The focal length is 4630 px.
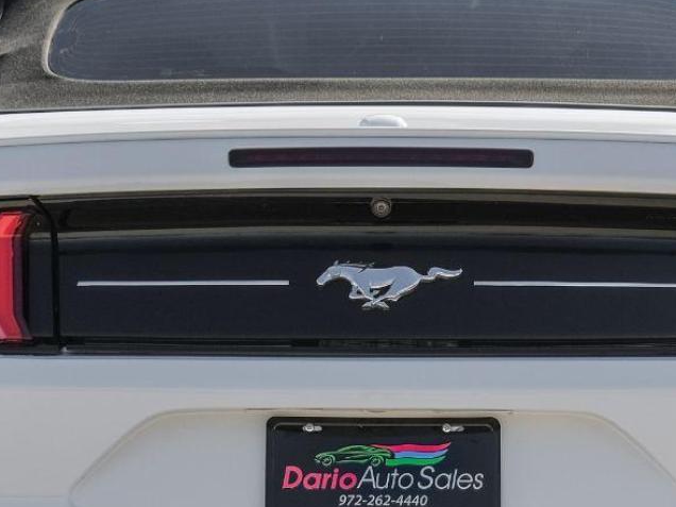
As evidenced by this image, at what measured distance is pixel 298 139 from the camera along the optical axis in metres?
6.97

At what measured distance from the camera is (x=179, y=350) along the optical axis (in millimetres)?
6926

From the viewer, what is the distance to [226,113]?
7294 millimetres

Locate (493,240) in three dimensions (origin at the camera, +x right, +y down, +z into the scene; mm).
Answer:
(235, -19, 6972)

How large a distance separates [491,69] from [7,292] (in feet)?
4.95

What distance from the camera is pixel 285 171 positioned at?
22.6ft

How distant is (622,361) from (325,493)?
0.48 m

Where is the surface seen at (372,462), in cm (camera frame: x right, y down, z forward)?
(5, 31, 686)

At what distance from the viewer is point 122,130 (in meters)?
7.06

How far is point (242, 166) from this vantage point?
6904 millimetres

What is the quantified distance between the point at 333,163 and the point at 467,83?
116 cm

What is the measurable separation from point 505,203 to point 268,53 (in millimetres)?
1485

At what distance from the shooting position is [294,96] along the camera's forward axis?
7842 mm

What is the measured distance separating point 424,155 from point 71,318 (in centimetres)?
59

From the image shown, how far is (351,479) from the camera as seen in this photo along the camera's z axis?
270 inches

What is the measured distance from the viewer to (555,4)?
341 inches

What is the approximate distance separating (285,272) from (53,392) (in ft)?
1.29

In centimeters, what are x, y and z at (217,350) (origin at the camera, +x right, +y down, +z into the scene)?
(-18, 14, 691)
